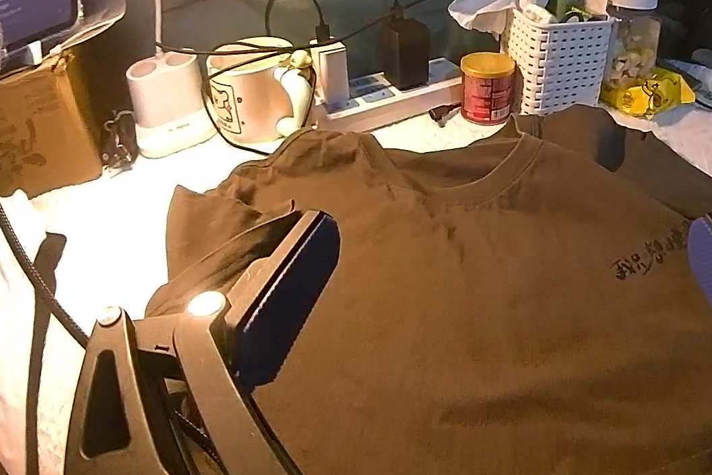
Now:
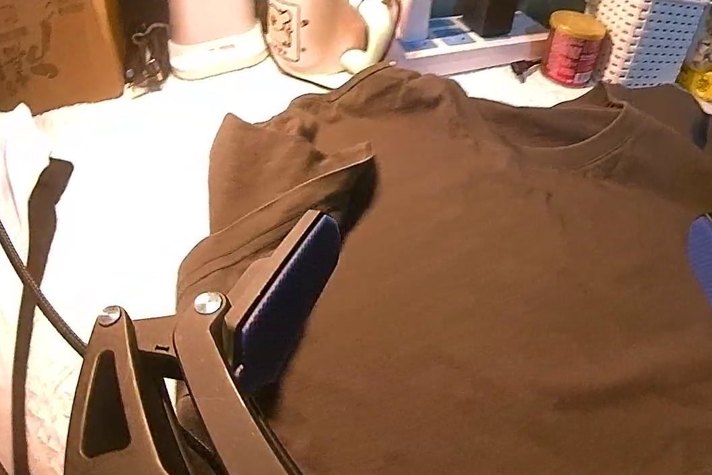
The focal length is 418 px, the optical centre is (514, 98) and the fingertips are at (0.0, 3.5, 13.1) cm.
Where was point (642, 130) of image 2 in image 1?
[540, 156]
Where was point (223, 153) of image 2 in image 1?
[175, 218]
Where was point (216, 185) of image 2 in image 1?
[171, 244]
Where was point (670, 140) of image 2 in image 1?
[571, 162]
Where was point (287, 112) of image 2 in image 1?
[228, 179]
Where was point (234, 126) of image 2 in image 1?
[183, 195]
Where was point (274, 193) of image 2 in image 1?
[215, 246]
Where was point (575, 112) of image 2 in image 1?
[476, 149]
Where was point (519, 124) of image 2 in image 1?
[428, 168]
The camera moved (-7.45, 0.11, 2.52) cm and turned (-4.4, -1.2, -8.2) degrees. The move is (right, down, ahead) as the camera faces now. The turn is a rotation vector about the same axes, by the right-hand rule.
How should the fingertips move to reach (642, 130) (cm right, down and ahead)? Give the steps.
Same point in image 1: (540, 156)
Lens distortion: small
Corrected for the turn = (540, 156) rotated by (4.4, 1.2, 8.2) degrees = (542, 127)
Parallax in x = 542 - 642 = -100 px
Pixels from centre = 542 - 514 = 28 px
Depth = (focal length * move right - pixels from centre * move ahead) / parallax = (418 * (-7.45) - 28 * 2.52) / (-100) = (-3114.1 - 70.56) / (-100) = -3184.66 / (-100) = 31.8 cm
Right of the camera: about 10.1 cm
Down from the camera: about 2.5 cm
From the fingertips = (right, down, depth) - fingertips = (10.1, 2.5, 31.8) - (0.0, 3.5, 13.1) = (10.1, -1.0, 18.7) cm
Would the fingertips close on that exact spot? no
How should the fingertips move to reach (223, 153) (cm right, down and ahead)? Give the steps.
Same point in image 1: (175, 218)
Lens distortion: too large to triangulate
Depth by eye: about 19.7 cm
Right of the camera: about -16.9 cm
Down from the camera: about 3.2 cm
From the fingertips = (right, down, depth) - fingertips = (-16.9, 3.2, 19.7) - (0.0, 3.5, 13.1) = (-16.9, -0.3, 6.6) cm
Would the fingertips close on that exact spot? no
